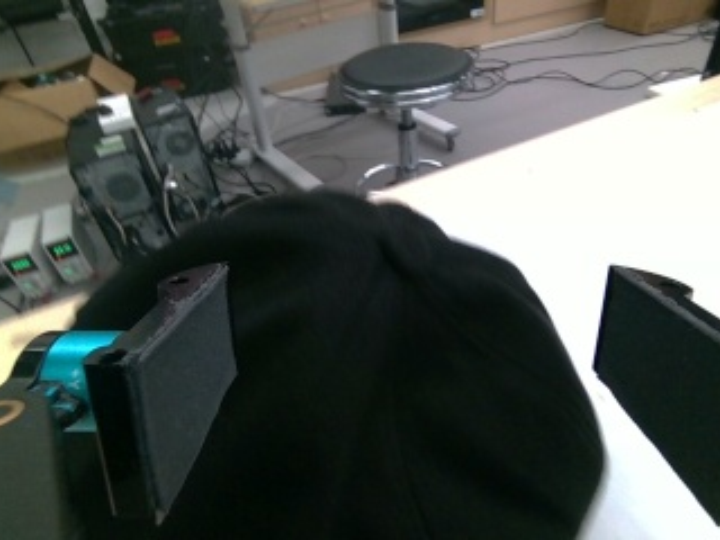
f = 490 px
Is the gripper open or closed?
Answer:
It is open.
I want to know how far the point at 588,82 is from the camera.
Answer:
213.7 cm.
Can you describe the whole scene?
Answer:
A black fabric item, which looks like a cap, is close to the camera between two dark gripper fingers, over a pale tabletop. Beyond the table is a cluttered room with a round stool, electronic equipment and loose cables on a grey floor. Cardboard boxes and small units with green lit displays are also in the background.
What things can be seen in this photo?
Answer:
Black fabric item, gripper fingers, table, stool, cardboard boxes, electronic equipment, cables
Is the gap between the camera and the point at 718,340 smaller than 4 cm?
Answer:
No.
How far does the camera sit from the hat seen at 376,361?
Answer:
14.9 cm.
